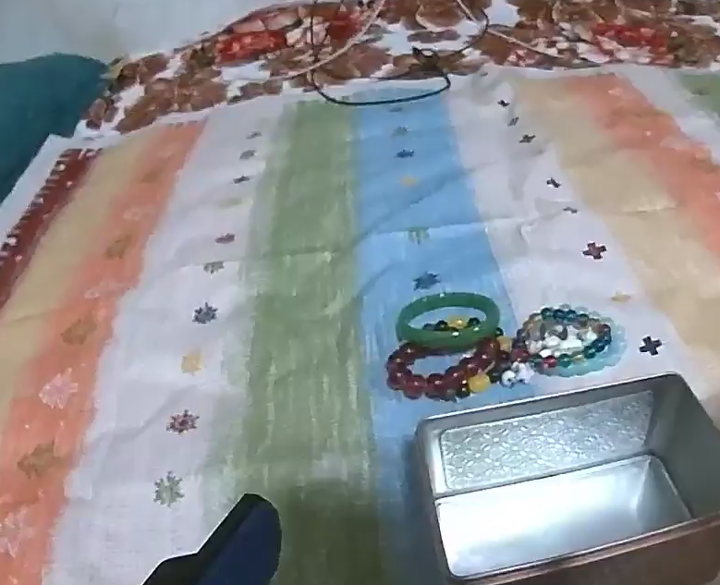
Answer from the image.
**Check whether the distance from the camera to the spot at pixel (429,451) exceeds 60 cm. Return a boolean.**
False

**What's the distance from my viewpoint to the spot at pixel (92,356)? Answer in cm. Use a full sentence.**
Relative to the camera, the spot at pixel (92,356) sits at a depth of 44.4 cm.

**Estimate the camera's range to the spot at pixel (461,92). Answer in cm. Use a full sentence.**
From the viewpoint of this photo, the spot at pixel (461,92) is 76.1 cm away.

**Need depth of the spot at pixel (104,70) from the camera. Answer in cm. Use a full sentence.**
The spot at pixel (104,70) sits 98.5 cm from the camera.

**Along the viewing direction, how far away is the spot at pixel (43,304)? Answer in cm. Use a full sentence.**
The z-distance from the camera to the spot at pixel (43,304) is 52.3 cm.

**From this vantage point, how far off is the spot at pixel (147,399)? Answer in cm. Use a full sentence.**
The camera is separated from the spot at pixel (147,399) by 39.4 cm.

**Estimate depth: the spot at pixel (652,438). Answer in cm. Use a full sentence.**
Measured from the camera, the spot at pixel (652,438) is 27.9 cm away.

